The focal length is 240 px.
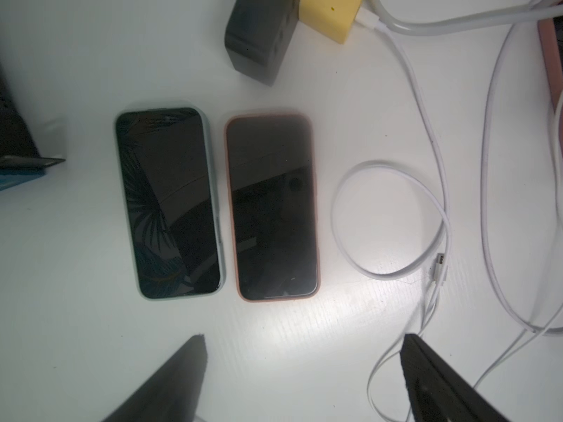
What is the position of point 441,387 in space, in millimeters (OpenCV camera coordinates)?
(47, 48, 65)

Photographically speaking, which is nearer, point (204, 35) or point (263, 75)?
point (263, 75)

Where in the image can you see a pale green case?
(168, 203)

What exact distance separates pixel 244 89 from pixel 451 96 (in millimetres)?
182

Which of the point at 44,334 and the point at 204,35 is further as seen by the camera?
the point at 44,334

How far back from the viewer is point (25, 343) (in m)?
0.231

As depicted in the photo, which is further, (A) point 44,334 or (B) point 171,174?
(A) point 44,334

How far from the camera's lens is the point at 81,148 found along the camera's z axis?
8.41 inches

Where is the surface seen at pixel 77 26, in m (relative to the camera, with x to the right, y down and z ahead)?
(-0.162, -0.139, 0.204)

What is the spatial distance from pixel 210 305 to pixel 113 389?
0.115 metres

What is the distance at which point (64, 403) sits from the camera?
9.27 inches

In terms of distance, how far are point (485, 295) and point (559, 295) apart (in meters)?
0.077

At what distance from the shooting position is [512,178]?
19.9 centimetres

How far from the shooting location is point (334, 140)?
0.204 meters

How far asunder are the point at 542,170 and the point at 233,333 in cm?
32.1

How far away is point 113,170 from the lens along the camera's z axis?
0.703 ft

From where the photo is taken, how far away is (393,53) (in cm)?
19.4

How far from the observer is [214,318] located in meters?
0.224
